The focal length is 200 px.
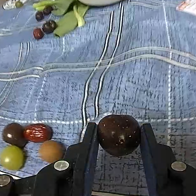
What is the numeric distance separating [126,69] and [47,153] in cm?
12.6

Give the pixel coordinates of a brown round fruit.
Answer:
(51, 151)

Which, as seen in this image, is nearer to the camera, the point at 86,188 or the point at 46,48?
the point at 86,188

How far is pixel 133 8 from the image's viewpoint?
1.014 ft

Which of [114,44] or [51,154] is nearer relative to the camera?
[51,154]

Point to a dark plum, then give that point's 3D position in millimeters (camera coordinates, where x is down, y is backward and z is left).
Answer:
[14, 134], at (39, -187, 86)

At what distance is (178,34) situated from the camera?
0.231 meters

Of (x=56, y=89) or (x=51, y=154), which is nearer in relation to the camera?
(x=51, y=154)

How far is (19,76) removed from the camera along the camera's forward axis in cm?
28.3

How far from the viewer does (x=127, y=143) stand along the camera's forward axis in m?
0.109

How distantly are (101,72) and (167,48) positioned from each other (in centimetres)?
8.7

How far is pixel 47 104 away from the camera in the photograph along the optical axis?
226 mm

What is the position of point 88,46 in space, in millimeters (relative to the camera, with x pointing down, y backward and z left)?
(-74, -275, 15)

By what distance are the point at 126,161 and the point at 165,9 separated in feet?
0.818

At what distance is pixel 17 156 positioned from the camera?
0.178 metres

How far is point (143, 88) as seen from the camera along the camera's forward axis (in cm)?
19.7

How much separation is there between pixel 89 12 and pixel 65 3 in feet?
0.226

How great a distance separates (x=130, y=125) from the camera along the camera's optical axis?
112 millimetres

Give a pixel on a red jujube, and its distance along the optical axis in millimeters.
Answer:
(37, 132), 189 millimeters

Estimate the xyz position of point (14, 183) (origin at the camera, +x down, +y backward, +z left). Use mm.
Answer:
(37, -73, 36)
